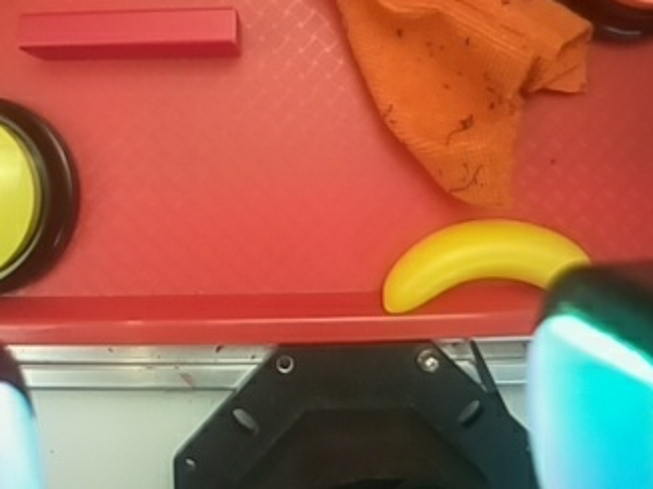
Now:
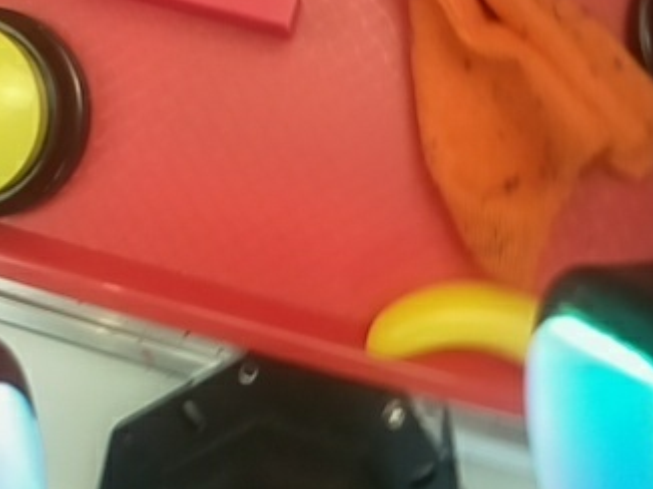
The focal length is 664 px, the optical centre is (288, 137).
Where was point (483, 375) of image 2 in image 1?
[496, 300]
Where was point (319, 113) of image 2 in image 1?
[283, 114]
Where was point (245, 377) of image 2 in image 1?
[283, 370]
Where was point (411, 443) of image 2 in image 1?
[452, 382]
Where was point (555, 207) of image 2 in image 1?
[511, 132]
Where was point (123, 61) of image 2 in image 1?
[95, 116]
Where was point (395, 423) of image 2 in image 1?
[432, 366]
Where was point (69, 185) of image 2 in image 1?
[73, 242]
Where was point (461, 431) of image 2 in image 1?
[492, 360]
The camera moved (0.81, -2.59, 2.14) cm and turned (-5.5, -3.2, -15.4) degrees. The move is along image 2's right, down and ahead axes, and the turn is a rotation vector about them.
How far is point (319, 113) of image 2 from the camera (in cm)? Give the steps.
Match in image 1: (283, 114)
Lens distortion: small
With the camera's turn undone = (283, 114) rotated by (5.5, 3.2, 15.4) degrees = (335, 55)
Parallax in y = 55 - 113 = -58 px
Pixels from centre = 55 - 137 = -82 px
Depth = (focal length * move down - pixels from centre * move ahead) / parallax = (664 * (-2.59) - (-82) * 2.14) / (-58) = (-1719.76 - (-175.48)) / (-58) = -1544.28 / (-58) = 26.6 cm
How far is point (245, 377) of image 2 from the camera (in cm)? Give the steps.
Match in image 1: (283, 370)
Lens distortion: small
With the camera's turn undone = (283, 370) rotated by (5.5, 3.2, 15.4) degrees = (268, 297)
Parallax in y = 297 - 377 = -80 px
Pixels from centre = 297 - 137 = 160 px
Depth = (focal length * move down - pixels from centre * move ahead) / parallax = (664 * (-2.59) - 160 * 2.14) / (-80) = (-1719.76 - 342.4) / (-80) = -2062.16 / (-80) = 25.8 cm
